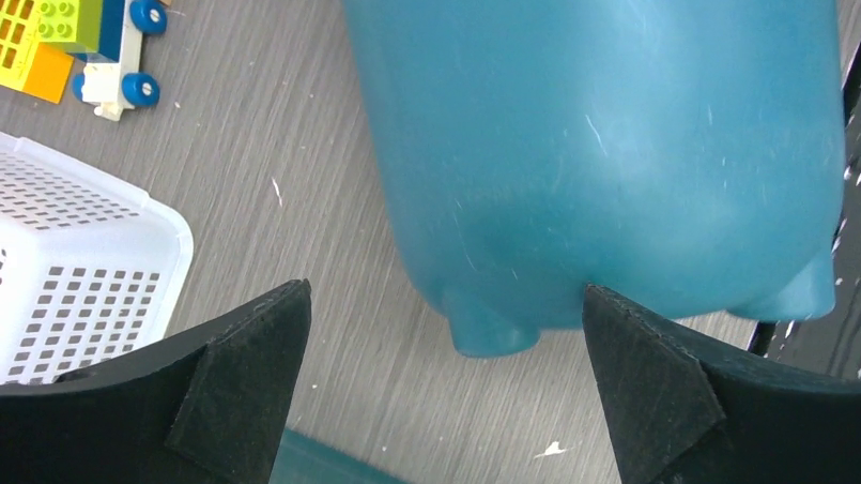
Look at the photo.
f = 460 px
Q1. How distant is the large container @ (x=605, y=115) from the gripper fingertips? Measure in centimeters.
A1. 7.6 cm

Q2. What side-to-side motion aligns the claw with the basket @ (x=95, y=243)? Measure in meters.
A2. left by 0.257 m

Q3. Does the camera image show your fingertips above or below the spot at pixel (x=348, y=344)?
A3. above

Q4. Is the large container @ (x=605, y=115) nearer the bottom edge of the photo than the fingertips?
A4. no

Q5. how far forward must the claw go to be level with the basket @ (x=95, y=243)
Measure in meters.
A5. 0.127 m

